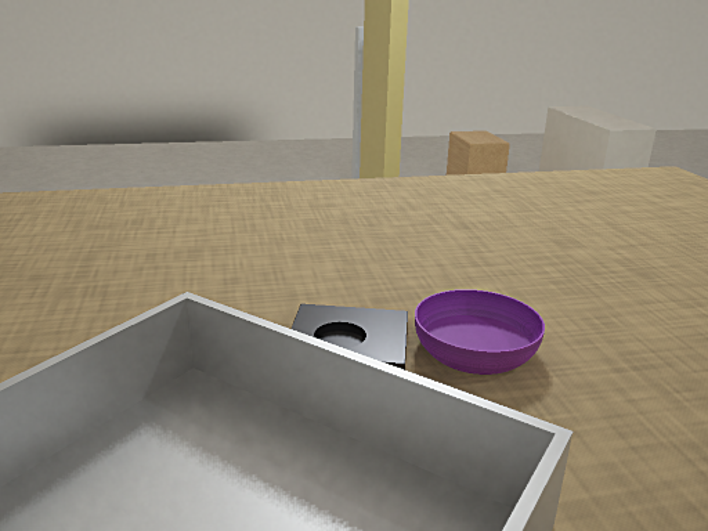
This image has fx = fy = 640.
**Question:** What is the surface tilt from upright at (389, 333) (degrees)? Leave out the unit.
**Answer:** 90

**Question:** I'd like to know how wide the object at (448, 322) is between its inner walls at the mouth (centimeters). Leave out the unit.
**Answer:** 8.3

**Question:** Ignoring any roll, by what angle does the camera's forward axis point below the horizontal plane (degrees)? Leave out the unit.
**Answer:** 24

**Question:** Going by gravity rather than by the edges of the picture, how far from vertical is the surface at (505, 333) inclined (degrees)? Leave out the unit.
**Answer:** 90

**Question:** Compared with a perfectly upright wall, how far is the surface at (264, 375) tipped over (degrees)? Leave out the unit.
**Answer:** 0

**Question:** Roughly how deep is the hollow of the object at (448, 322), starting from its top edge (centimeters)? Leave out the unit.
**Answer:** 1.8

